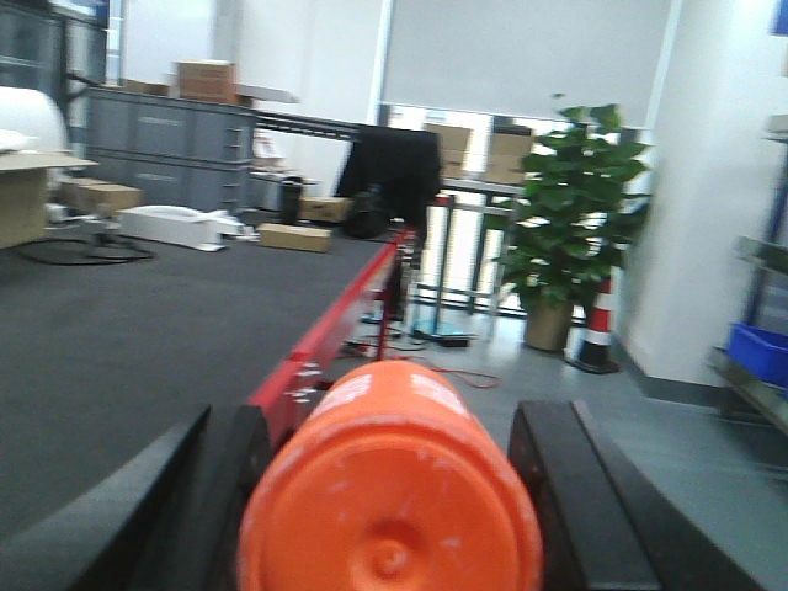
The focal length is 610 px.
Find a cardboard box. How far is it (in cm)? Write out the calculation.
Location: (275, 234)
Opposite edges: (259, 234), (329, 241)
Apparent size = sqrt((329 - 259)**2 + (241 - 234)**2) = 70 px
Real size ~ 17.8 cm
Distance = focal length * real size / apparent size = 610 * 17.8 / 70 = 155.1 cm
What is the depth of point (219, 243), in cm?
139.1
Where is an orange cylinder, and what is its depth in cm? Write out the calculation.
Location: (392, 493)
Opposite edges: (264, 475), (516, 475)
Apparent size = 516 - 264 = 252 px
Real size ~ 3.8 cm
Distance = focal length * real size / apparent size = 610 * 3.8 / 252 = 9.2 cm
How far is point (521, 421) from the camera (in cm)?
10.6
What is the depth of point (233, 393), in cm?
87.0
